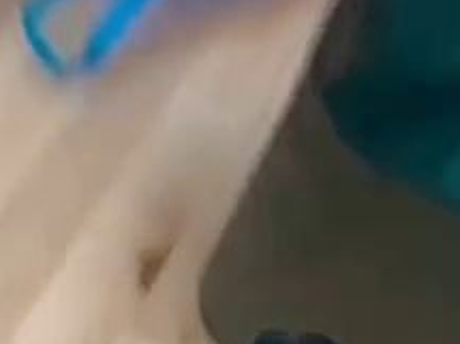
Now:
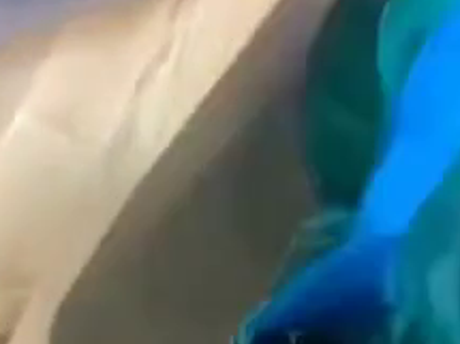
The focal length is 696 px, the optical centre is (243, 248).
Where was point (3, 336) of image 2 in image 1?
[164, 257]
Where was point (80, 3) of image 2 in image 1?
[236, 2]
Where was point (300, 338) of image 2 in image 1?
on the gripper
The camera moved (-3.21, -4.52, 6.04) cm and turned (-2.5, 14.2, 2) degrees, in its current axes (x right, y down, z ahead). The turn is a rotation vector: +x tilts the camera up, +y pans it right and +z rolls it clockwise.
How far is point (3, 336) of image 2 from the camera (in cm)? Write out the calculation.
Match in image 1: (164, 257)
Lens distortion: small
Corrected for the turn = (164, 257) rotated by (2.5, -14.2, -2) degrees = (-20, 232)
Parallax in y = 232 − 336 = -104 px
Pixels from centre = 232 − 248 = -16 px
Depth = (focal length × move down − pixels from centre × move ahead) / parallax = (696 × (-4.52) − (-16) × 6.04) / (-104) = (-3145.92 − (-96.64)) / (-104) = -3049.28 / (-104) = 29.3 cm
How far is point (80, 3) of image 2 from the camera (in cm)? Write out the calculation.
Match in image 1: (236, 2)
Lens distortion: small
Corrected for the turn = (236, 2) rotated by (2.5, -14.2, -2) degrees = (48, -39)
Parallax in y = -39 − 3 = -42 px
Pixels from centre = -39 − 248 = -287 px
Depth = (focal length × move down − pixels from centre × move ahead) / parallax = (696 × (-4.52) − (-287) × 6.04) / (-42) = (-3145.92 − (-1733.48)) / (-42) = -1412.44 / (-42) = 33.6 cm
